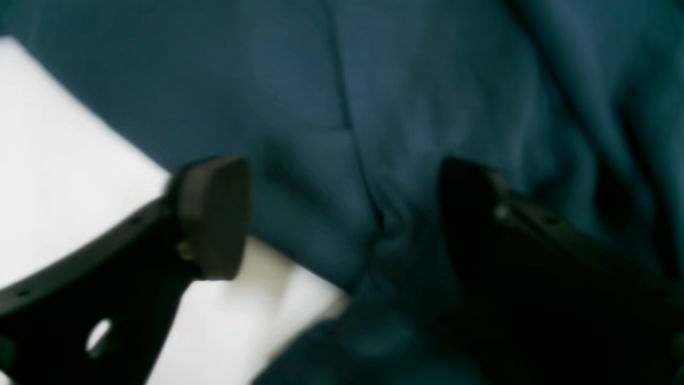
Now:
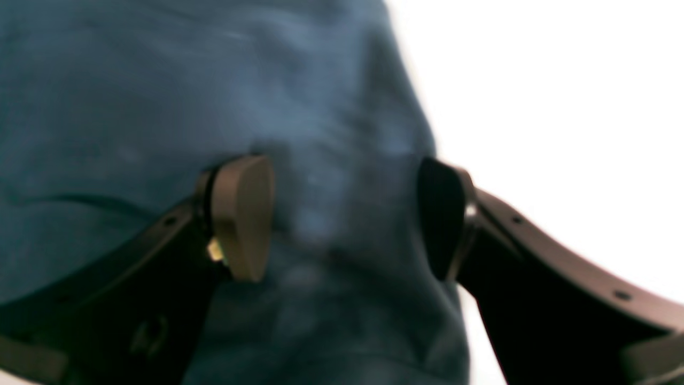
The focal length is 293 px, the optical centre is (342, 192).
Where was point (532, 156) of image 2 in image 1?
out of view
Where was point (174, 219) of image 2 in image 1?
on the gripper
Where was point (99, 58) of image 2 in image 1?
out of view
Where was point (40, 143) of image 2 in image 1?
out of view
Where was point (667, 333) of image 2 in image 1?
on the gripper
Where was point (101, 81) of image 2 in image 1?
out of view
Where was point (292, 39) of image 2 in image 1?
out of view
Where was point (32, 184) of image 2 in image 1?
out of view
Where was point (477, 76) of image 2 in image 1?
out of view
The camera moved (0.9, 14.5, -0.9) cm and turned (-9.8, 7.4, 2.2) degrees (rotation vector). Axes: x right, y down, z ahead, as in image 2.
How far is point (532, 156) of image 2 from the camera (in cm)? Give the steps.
In image 1: out of view, so can't triangulate
Estimated depth ≈ 12.7 cm
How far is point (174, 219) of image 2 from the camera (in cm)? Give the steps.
In image 1: it moves with the camera, so can't triangulate
Estimated depth ≈ 7.8 cm
